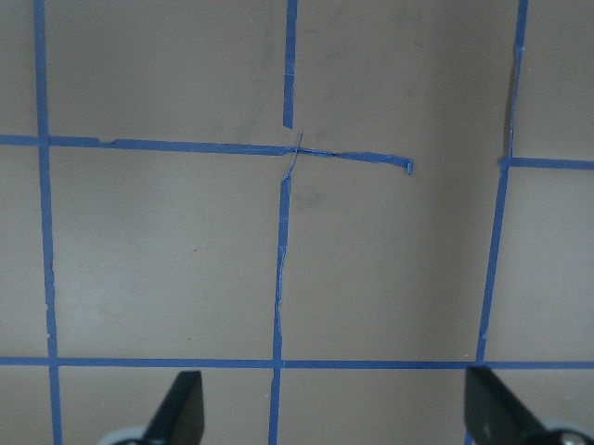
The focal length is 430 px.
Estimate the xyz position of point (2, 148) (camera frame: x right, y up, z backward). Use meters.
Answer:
(-0.291, 0.074, -0.422)

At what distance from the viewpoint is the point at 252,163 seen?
1.450 feet

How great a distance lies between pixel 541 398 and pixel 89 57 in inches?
24.60

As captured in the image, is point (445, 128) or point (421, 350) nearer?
point (445, 128)

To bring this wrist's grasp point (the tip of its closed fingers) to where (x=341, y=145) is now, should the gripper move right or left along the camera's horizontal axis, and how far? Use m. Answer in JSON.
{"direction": "right", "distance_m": 0.032}

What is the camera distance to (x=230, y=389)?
19.10 inches

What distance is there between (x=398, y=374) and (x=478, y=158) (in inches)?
10.15

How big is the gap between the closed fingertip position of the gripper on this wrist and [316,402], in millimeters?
366

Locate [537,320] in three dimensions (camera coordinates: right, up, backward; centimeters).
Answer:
(27.7, -11.1, -49.7)

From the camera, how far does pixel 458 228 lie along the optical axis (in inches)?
18.52

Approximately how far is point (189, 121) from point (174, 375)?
27.5 centimetres

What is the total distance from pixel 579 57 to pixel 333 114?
0.265 m

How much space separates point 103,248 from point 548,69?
498mm

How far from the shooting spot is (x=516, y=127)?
0.455 m

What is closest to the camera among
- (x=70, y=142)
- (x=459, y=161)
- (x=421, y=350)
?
(x=70, y=142)

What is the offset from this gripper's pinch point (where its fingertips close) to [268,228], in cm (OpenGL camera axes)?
(-4.3, 5.3, -29.5)

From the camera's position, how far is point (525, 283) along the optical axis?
1.600 feet

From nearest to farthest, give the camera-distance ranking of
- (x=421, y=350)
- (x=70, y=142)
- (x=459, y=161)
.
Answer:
1. (x=70, y=142)
2. (x=459, y=161)
3. (x=421, y=350)

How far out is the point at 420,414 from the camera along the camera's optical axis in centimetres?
50.8

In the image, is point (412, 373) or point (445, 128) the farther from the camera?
point (412, 373)

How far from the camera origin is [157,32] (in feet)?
1.356

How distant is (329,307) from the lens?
1.562ft

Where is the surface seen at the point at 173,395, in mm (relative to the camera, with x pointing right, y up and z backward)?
(-37, -51, -127)

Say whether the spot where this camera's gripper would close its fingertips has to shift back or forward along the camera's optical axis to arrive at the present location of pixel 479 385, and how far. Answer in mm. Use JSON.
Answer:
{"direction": "back", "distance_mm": 27}

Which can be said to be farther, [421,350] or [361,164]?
[421,350]

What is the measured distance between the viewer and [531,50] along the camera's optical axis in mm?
441

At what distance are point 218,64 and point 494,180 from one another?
12.27 inches
